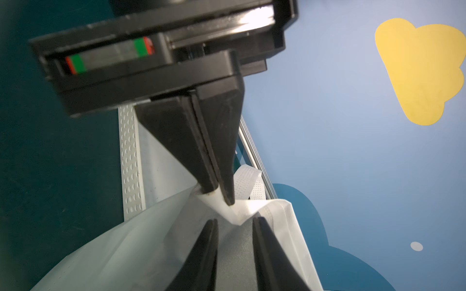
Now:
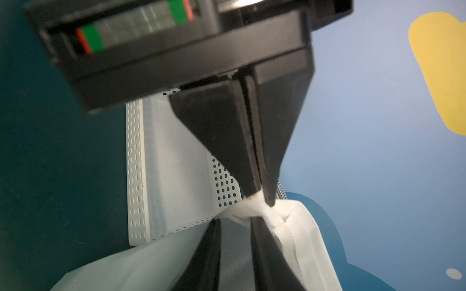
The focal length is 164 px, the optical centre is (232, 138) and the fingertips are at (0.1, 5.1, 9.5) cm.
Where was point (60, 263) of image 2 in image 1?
[60, 247]
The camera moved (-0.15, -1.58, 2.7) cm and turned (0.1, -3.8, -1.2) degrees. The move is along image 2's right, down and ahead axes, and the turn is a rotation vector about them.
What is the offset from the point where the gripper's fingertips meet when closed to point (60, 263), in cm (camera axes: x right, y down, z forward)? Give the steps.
Match in image 1: (60, 247)
Lens distortion: small
Corrected for the turn = (60, 247) rotated by (-0.1, 3.8, 1.2) degrees = (79, 237)
Shift in y = 237 - 263 = -26 px
Pixels from centre = 237 - 138 = 99 px
Depth = (focal length · move down - pixels from centre · move ahead) / shift = (164 · (-1.58) - 99 · 2.7) / (-26) = (-259.12 - 267.3) / (-26) = -526.42 / (-26) = 20.2 cm
Right of the camera ≈ -21.4 cm
Down from the camera ≈ 14.5 cm
Offset = (right, down, depth) - fingertips = (-21.4, 14.5, 20.2) - (0.1, 5.1, 9.5) = (-21.5, 9.4, 10.7) cm
Between the fingers? no
